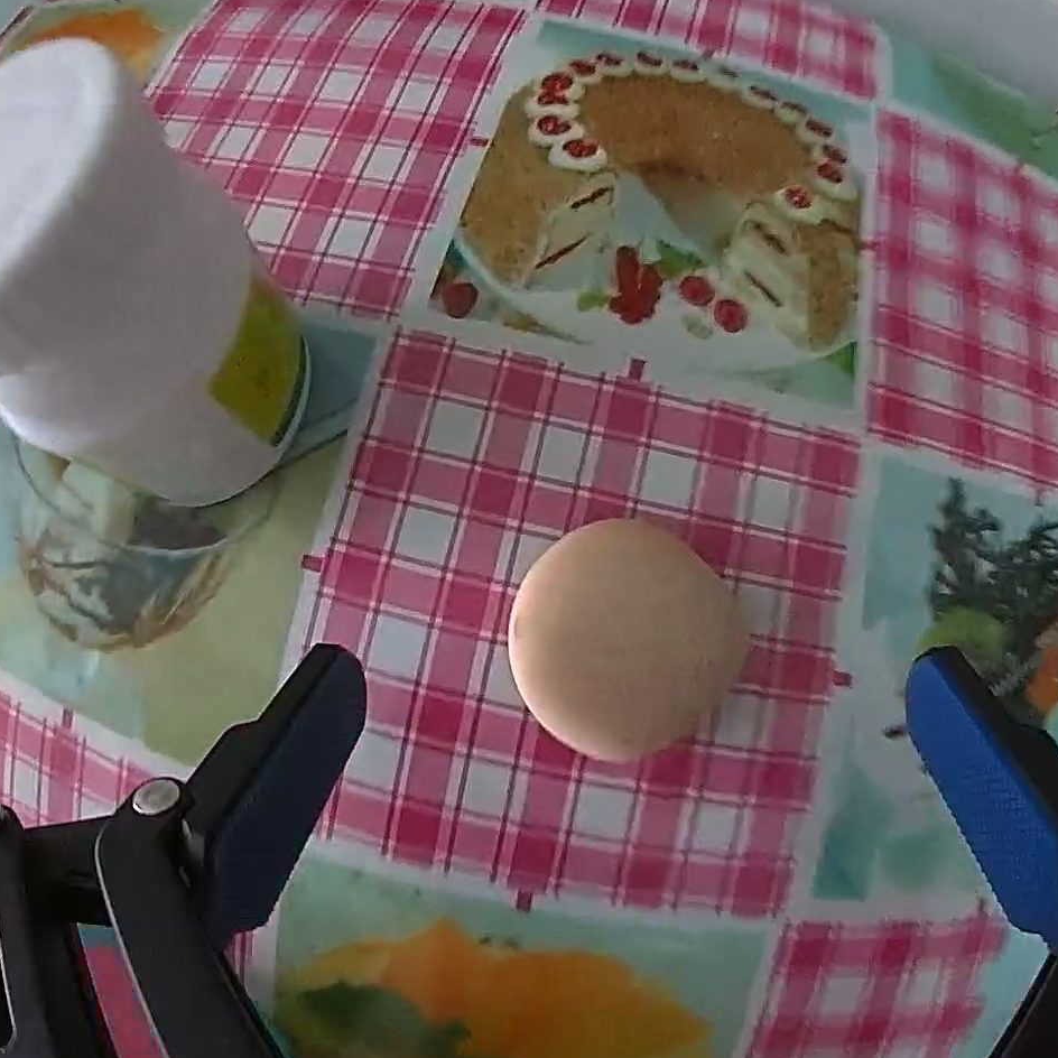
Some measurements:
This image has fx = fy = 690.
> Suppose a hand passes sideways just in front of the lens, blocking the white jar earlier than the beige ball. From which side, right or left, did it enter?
Left
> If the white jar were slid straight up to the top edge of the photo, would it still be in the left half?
Yes
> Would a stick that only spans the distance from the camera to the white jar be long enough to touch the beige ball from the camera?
No
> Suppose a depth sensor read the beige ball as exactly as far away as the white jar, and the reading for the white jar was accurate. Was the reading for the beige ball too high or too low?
Too low
